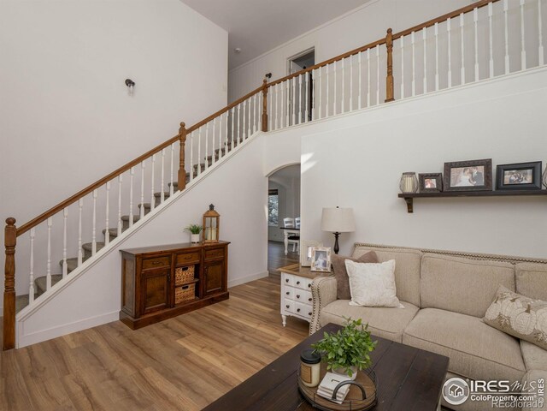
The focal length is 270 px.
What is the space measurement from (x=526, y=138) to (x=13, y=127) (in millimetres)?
5857

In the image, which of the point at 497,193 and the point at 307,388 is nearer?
the point at 307,388

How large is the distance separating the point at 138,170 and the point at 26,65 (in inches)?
75.5

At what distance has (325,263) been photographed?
10.9ft

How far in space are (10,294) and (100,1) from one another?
14.5 ft

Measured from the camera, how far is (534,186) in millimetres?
2461

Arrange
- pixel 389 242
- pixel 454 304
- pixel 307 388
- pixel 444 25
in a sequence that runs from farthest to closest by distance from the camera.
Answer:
pixel 444 25, pixel 389 242, pixel 454 304, pixel 307 388

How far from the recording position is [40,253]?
3684 millimetres

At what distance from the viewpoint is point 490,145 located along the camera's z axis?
2789 millimetres

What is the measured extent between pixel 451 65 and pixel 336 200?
2.86m

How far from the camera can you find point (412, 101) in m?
3.54

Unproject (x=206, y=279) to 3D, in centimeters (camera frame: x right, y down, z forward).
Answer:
(-98, 108, 403)

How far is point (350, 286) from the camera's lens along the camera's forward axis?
274 cm

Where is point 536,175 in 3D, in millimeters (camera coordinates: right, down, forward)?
(2354, -272, 2463)

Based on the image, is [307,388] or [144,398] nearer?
[307,388]

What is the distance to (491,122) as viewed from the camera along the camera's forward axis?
2787mm

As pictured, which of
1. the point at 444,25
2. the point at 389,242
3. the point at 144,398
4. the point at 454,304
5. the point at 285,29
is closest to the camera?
the point at 144,398

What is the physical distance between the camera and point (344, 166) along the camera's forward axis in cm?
381

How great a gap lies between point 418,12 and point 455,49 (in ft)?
3.71

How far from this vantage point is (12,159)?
353 cm

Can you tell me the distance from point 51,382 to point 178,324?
1.28m

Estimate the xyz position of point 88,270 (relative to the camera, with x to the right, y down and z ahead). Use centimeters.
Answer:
(-219, 76, 325)

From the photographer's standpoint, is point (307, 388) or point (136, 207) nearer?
point (307, 388)
